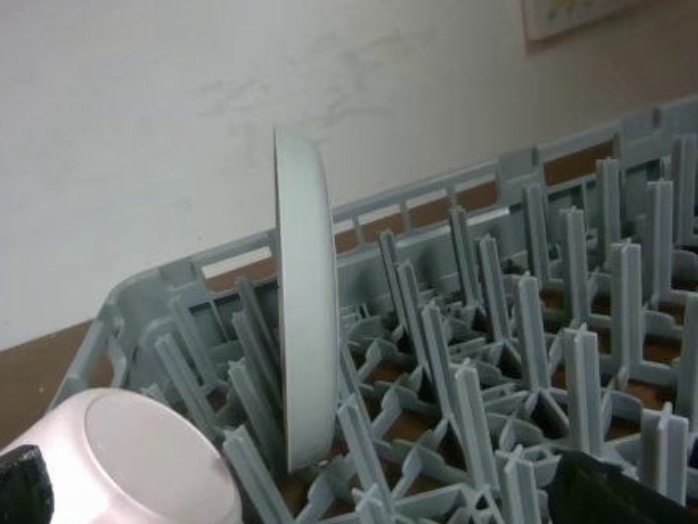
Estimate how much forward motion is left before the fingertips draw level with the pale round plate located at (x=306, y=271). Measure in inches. 4.4 inches
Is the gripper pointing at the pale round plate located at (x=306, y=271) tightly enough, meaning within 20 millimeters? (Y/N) Y
